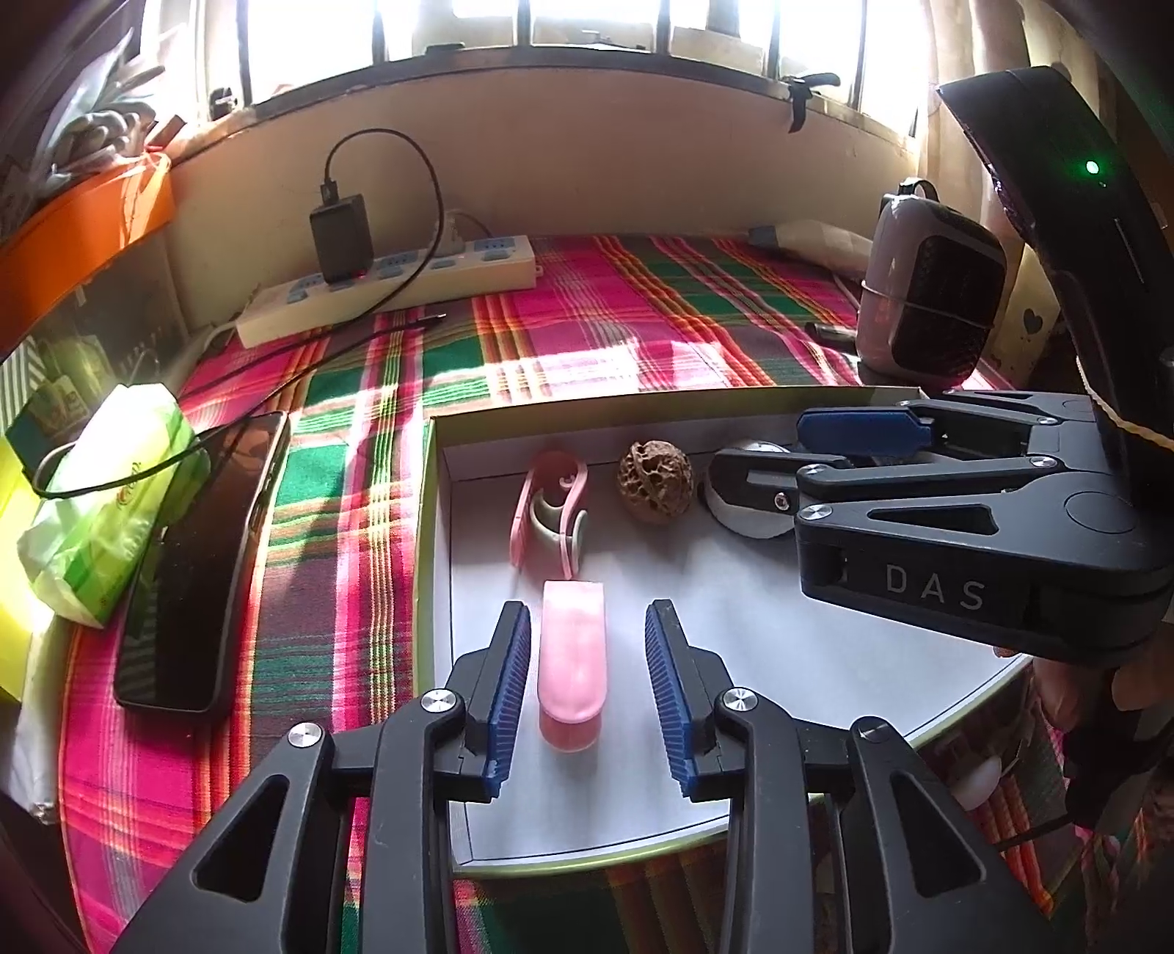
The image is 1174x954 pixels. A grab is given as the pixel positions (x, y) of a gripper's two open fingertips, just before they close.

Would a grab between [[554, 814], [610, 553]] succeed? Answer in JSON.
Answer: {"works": true}

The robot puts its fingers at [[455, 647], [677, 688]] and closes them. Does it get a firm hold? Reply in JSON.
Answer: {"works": false, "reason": "blocked"}

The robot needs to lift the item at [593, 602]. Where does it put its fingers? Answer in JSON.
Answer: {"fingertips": [[505, 671], [641, 674]]}

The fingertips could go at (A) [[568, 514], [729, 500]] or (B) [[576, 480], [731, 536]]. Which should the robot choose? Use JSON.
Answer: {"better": "A", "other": "blocked"}

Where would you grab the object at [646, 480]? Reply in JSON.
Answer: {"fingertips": [[597, 503], [699, 498]]}

